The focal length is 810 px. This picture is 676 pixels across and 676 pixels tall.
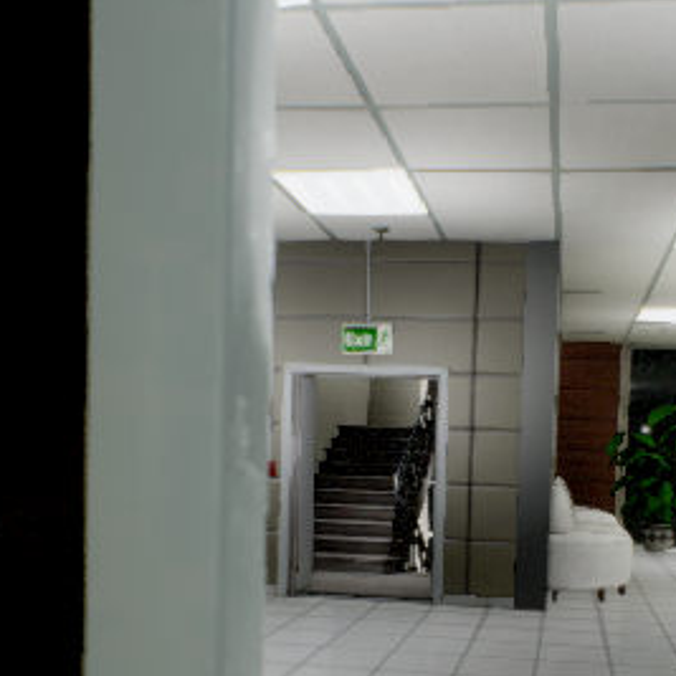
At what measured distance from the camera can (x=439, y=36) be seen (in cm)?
402

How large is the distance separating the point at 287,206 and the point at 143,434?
21.3ft

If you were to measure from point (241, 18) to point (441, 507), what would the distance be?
697 centimetres

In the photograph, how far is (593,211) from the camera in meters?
6.32

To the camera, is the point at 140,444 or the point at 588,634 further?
the point at 588,634

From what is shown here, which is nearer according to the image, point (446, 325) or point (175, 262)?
point (175, 262)

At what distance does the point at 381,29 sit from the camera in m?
4.02

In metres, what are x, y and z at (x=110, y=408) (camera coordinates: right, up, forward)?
(-0.11, -0.04, 0.44)

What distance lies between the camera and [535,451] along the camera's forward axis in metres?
6.99

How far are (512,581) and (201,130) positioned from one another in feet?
23.1

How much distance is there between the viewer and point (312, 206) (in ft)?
22.3

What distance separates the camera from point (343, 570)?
29.7 feet

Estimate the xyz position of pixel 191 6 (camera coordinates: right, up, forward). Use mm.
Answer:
(-67, 155, 452)

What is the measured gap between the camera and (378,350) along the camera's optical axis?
7.52m

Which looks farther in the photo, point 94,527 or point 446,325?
point 446,325

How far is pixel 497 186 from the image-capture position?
5946 millimetres

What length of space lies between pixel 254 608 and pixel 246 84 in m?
0.28

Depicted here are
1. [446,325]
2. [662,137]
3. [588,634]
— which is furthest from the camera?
[446,325]

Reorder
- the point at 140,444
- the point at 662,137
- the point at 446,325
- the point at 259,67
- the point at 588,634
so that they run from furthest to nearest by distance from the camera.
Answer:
the point at 446,325 → the point at 588,634 → the point at 662,137 → the point at 259,67 → the point at 140,444

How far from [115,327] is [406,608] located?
22.6ft

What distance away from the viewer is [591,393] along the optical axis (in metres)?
12.9

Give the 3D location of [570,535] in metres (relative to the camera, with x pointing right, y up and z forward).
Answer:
(2.25, -1.92, 7.44)

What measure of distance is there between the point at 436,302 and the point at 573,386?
633 centimetres
